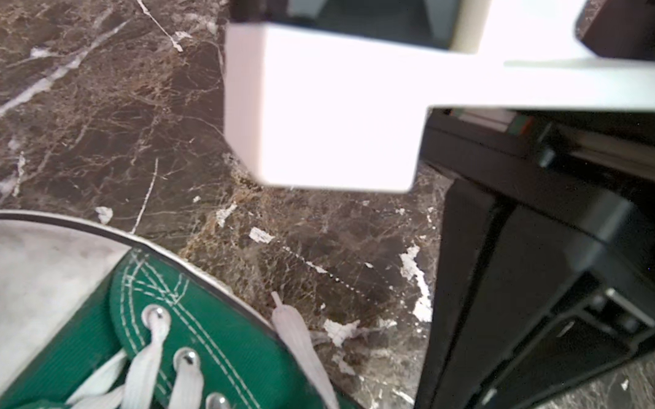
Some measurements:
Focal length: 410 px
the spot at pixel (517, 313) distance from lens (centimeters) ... 10
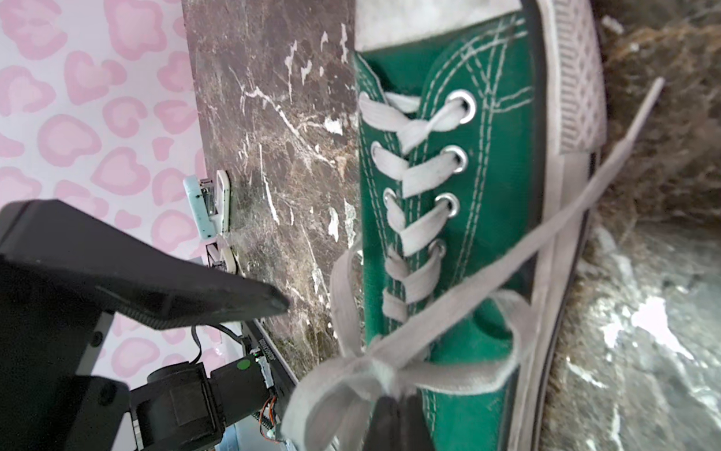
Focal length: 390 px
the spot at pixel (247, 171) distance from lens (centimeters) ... 44
